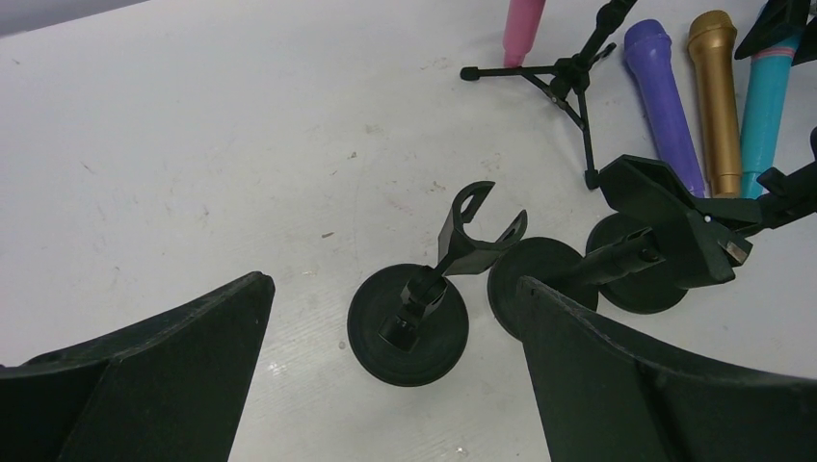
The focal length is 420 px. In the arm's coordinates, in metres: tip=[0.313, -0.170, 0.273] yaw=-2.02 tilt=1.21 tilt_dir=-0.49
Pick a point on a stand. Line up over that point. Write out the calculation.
Stand: pixel (407, 322)
Where the gripper would land: (381, 323)
Error right in the picture ≈ 0.015 m
Error up in the picture ≈ 0.001 m
Picture right, in the arm's axes = (cos(yaw), sin(yaw)) = (cos(-2.02), sin(-2.02)) = (-0.434, -0.901)
Picture up, in the arm's axes = (-sin(yaw), cos(yaw)) = (0.901, -0.434)
Move = error right * picture right + error up * picture up = 0.015 * (-0.434, -0.901) + 0.001 * (0.901, -0.434) = (-0.006, -0.014) m
New position = tip + move = (0.313, -0.170) + (-0.006, -0.014) = (0.307, -0.184) m
Length of the move = sqrt((-0.006)^2 + (-0.014)^2) = 0.015 m
Lined up to begin with (within 0.02 m)? 0.015 < 0.02, so yes
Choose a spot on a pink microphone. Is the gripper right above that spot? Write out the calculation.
Pink microphone: pixel (526, 34)
Where the gripper would land: (381, 323)
Error right in the picture ≈ 0.139 m
Error up in the picture ≈ 0.294 m
Picture right, in the arm's axes = (cos(yaw), sin(yaw)) = (cos(-2.02), sin(-2.02)) = (-0.434, -0.901)
Picture up, in the arm's axes = (-sin(yaw), cos(yaw)) = (0.901, -0.434)
Move = error right * picture right + error up * picture up = 0.139 * (-0.434, -0.901) + 0.294 * (0.901, -0.434) = (0.205, -0.253) m
New position = tip + move = (0.313, -0.170) + (0.205, -0.253) = (0.518, -0.423) m
Length of the move = sqrt(0.205^2 + (-0.253)^2) = 0.326 m
Lined up (within 0.02 m)? 0.326 >= 0.02, so no
